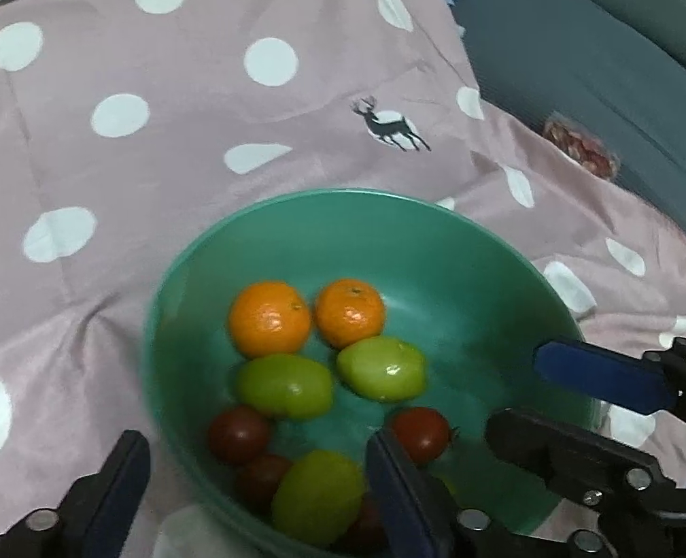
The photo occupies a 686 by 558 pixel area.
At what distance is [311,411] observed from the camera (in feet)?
0.666

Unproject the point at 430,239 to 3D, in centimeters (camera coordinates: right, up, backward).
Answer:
(5.5, 2.5, -25.7)

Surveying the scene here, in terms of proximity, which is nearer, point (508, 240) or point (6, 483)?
point (6, 483)

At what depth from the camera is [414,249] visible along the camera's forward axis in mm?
264

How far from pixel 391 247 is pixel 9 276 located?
28.5 cm

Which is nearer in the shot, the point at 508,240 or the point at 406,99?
the point at 508,240

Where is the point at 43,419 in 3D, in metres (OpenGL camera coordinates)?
(-0.161, -0.074, -0.175)

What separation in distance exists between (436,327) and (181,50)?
447 millimetres

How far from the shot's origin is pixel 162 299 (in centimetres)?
17.1

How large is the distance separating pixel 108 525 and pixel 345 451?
156 mm

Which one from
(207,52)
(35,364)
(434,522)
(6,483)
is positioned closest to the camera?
(434,522)

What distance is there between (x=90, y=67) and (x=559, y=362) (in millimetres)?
541

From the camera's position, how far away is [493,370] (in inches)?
9.65

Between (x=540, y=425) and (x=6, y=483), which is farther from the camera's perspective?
(x=6, y=483)

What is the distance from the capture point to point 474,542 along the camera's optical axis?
0.065 metres

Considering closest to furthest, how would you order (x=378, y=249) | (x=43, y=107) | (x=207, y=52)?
1. (x=378, y=249)
2. (x=43, y=107)
3. (x=207, y=52)

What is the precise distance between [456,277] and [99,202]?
0.300 meters

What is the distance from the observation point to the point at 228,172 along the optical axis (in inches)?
14.83

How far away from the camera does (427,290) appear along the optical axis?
0.274 metres

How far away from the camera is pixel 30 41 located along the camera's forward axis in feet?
1.132

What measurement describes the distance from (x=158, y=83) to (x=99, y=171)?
0.160 meters

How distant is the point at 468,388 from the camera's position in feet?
0.804

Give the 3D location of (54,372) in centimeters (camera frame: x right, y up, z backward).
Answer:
(-15.5, -4.8, -18.4)
